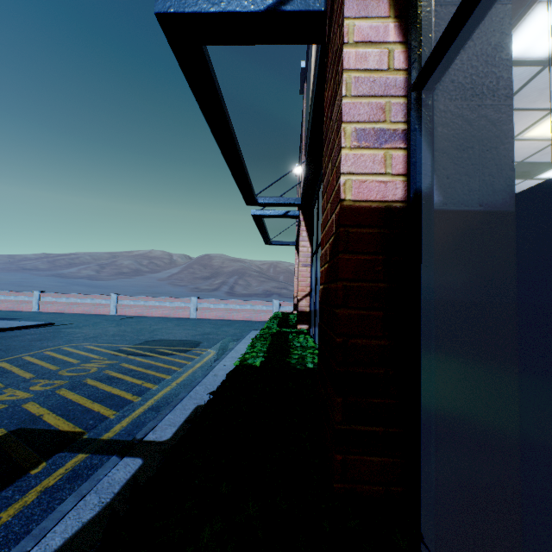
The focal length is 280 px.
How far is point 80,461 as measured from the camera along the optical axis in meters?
3.15

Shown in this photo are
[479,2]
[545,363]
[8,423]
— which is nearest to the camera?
[479,2]

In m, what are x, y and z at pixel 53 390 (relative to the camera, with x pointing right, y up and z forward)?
(-4.22, -2.17, 5.24)

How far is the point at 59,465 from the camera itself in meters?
3.06

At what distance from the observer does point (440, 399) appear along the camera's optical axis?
1081mm

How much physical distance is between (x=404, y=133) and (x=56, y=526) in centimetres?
353

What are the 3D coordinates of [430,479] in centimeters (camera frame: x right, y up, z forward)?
(57, -75, 102)

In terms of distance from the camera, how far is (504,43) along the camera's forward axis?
45.8 inches

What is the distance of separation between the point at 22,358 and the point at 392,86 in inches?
397

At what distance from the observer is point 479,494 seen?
1052 millimetres

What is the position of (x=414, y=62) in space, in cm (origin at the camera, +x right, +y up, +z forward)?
(57, 87, 113)

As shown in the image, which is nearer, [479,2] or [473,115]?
[479,2]

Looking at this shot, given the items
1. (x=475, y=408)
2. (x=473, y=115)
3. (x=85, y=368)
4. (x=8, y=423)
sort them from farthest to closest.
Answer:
(x=85, y=368) → (x=8, y=423) → (x=473, y=115) → (x=475, y=408)

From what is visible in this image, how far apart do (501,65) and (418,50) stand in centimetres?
37

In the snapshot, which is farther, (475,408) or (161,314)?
(161,314)

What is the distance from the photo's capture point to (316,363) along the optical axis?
3.13 meters

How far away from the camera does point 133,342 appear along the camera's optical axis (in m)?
10.1

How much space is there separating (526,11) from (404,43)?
133 inches

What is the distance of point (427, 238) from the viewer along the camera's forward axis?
1075 mm

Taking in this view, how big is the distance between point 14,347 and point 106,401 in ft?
21.6

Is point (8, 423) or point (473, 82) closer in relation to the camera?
point (473, 82)

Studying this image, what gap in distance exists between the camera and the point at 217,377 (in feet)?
19.7

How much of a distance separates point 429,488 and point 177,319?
1919 cm
